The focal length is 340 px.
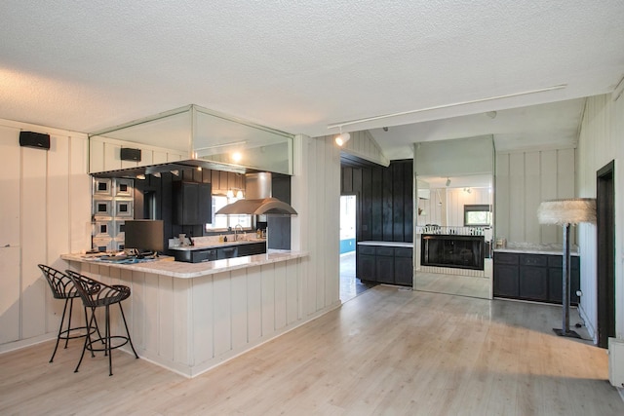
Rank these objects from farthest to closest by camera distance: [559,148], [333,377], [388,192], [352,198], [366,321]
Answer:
1. [352,198]
2. [388,192]
3. [559,148]
4. [366,321]
5. [333,377]

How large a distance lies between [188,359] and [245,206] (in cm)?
180

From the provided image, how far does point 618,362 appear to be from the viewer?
2658 mm

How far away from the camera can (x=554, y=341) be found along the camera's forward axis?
3811mm

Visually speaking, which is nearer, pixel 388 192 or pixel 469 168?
pixel 469 168

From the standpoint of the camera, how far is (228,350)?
3352 millimetres

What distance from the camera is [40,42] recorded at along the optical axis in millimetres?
2004

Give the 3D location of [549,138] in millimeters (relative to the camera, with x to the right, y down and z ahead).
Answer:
(3918, -1142, 5566)

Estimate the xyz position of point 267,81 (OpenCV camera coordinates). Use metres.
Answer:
(-0.35, -0.99, 2.64)

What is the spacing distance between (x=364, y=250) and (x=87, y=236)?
191 inches

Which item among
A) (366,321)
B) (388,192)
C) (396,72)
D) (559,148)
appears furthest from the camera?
(388,192)

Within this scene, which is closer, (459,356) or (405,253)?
(459,356)

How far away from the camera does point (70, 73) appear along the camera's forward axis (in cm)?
247

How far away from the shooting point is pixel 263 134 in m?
4.11

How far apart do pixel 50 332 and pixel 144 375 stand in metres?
1.80

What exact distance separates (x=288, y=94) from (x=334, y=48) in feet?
3.07

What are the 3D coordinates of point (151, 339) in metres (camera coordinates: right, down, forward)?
(-1.59, 1.30, 3.33)

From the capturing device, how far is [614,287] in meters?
3.17

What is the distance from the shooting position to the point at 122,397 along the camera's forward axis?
8.74 feet

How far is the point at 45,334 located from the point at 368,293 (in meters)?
4.66

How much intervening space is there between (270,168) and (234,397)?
98.8 inches

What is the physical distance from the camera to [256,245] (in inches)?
278
